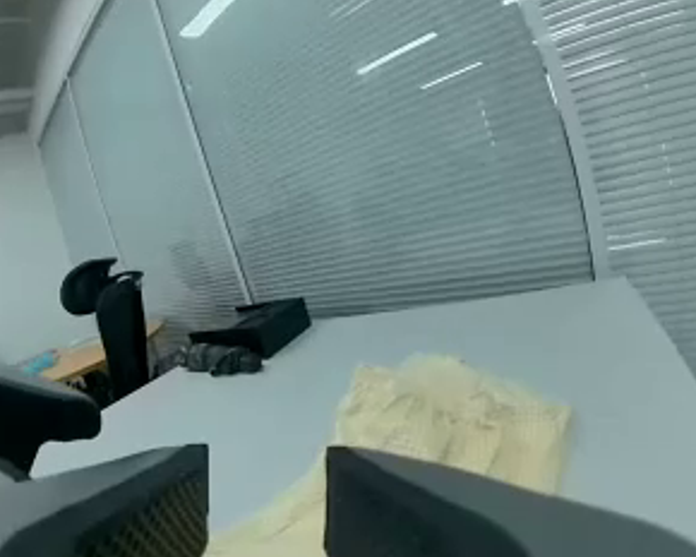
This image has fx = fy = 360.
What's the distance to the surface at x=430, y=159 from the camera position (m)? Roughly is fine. Approx. 0.80 m.
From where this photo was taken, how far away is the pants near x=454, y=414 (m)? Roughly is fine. Approx. 0.39 m.
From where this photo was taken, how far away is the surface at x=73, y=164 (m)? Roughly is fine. Approx. 1.83 m.
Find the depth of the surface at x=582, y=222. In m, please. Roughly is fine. Approx. 0.68 m.
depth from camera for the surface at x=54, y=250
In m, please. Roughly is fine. Approx. 2.25 m.
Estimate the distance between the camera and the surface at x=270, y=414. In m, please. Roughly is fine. Approx. 0.53 m.
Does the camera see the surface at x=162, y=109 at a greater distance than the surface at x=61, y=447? Yes.
